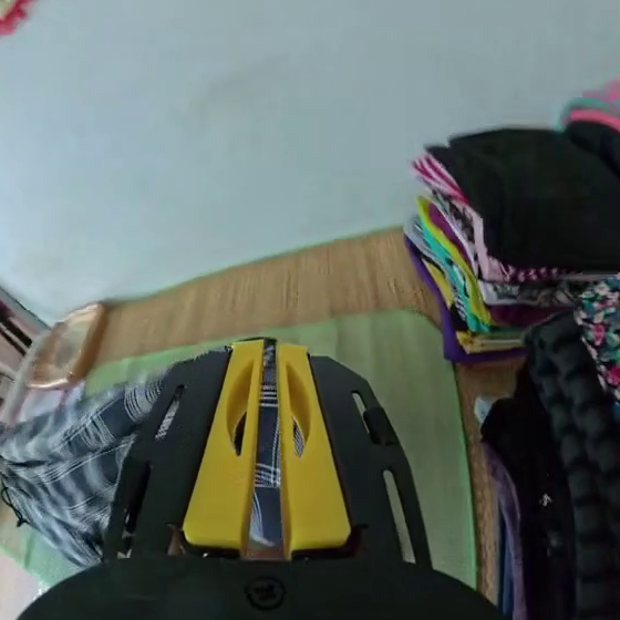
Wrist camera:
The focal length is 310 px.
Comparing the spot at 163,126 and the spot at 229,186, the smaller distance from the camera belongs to the spot at 163,126.
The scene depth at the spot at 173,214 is 85.7 centimeters.
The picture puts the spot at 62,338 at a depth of 114.0 centimeters.
